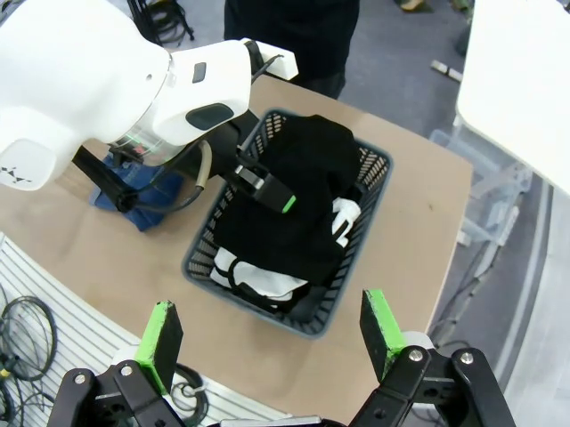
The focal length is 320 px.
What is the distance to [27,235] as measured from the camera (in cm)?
57.8

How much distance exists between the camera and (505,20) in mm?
765

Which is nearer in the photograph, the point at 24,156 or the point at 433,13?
the point at 24,156

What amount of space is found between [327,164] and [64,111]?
30.6 centimetres

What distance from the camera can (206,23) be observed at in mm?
1802

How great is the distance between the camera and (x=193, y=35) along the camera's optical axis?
5.824ft

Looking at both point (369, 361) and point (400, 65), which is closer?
point (369, 361)

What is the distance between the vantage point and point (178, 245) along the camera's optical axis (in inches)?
22.60

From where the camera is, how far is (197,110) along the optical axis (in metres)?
0.204

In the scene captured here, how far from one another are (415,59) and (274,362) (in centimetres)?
193.8

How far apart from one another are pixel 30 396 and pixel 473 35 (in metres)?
1.654

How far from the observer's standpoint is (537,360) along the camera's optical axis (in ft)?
3.592

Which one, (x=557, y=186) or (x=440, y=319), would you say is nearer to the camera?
(x=557, y=186)

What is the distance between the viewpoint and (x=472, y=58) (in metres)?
0.705

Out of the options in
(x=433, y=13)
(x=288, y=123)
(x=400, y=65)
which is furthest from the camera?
(x=433, y=13)

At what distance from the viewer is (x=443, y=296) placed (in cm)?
143.4

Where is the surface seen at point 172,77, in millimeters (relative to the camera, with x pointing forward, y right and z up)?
(205, -80, 102)

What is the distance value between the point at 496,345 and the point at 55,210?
1.889 meters

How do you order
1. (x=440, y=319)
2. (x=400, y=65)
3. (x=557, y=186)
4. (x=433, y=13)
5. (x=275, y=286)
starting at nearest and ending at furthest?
(x=275, y=286), (x=557, y=186), (x=440, y=319), (x=400, y=65), (x=433, y=13)

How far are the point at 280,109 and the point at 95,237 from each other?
437mm

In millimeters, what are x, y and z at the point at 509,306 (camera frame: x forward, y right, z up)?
(1377, 1191, -452)

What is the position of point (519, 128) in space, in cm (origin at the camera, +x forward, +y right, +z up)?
(65.1, 60.4, 23.8)

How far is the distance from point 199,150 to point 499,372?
1.764 meters
